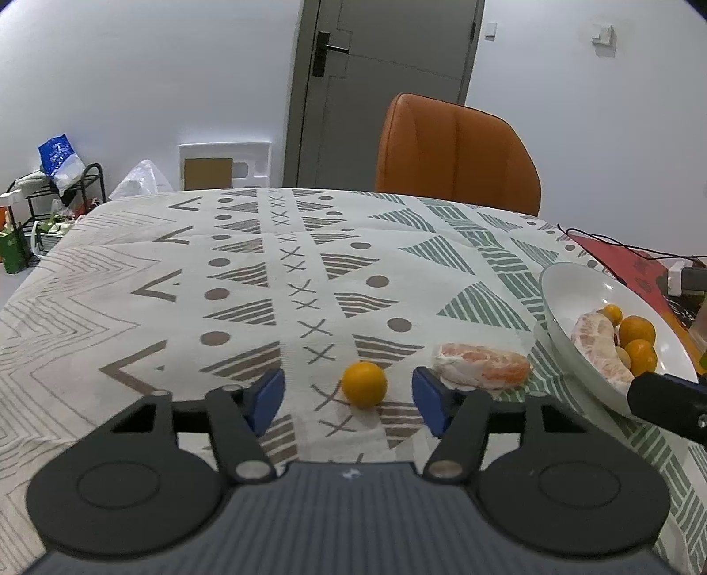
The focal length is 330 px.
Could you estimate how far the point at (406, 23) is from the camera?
116.0 cm
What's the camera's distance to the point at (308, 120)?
140.1 cm
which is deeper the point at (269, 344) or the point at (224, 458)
the point at (269, 344)
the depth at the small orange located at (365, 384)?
16.7 cm
